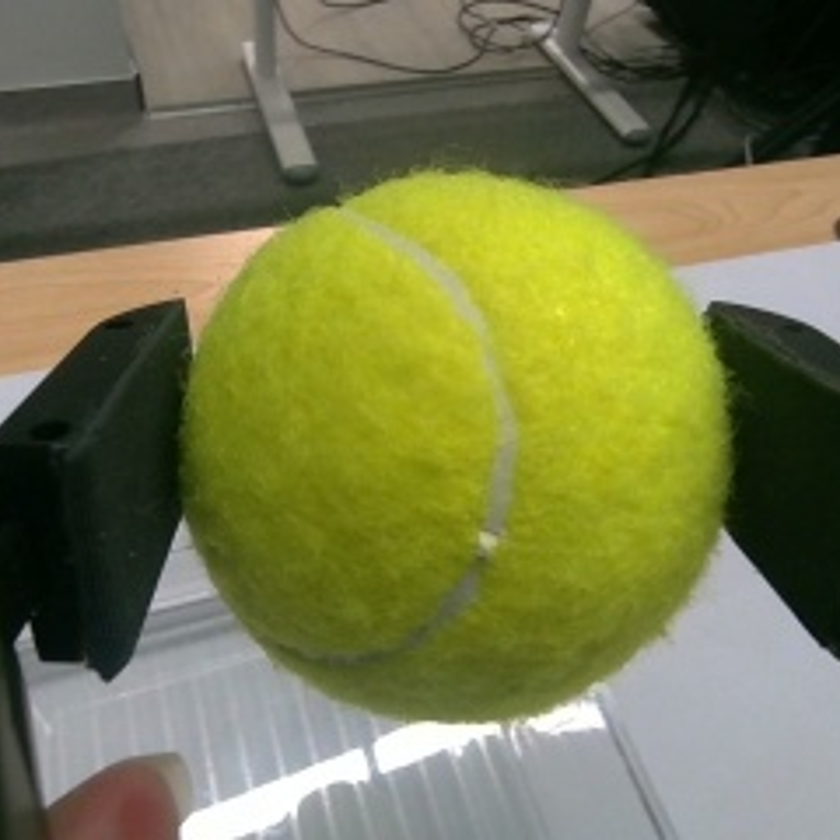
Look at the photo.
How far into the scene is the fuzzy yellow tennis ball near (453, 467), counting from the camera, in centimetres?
Maybe 7.8 cm.

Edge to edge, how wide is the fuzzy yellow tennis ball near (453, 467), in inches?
Somewhere near 2.6 in.

